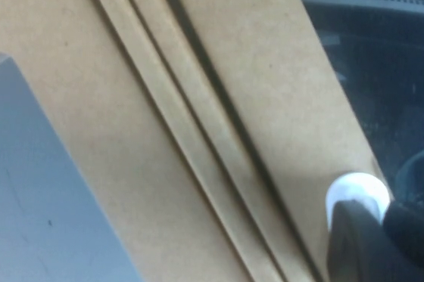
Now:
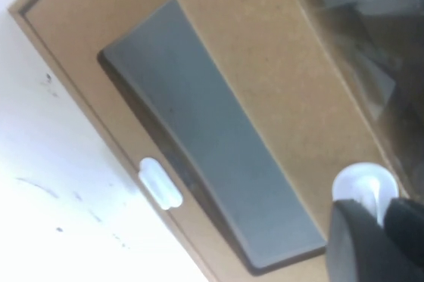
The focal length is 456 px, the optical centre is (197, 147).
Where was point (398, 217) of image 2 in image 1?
on the gripper
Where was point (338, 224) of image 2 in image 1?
on the gripper
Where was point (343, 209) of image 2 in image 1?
on the gripper
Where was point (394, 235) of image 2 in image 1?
on the gripper
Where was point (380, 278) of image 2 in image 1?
on the gripper
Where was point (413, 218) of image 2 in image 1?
on the gripper
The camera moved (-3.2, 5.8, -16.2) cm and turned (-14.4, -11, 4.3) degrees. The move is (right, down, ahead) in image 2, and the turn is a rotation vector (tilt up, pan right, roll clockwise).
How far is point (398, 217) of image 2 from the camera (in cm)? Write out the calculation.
In image 1: it moves with the camera, so can't triangulate
Depth: about 10.3 cm
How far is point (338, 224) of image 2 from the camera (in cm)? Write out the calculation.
In image 1: it moves with the camera, so can't triangulate
Depth: about 11.3 cm
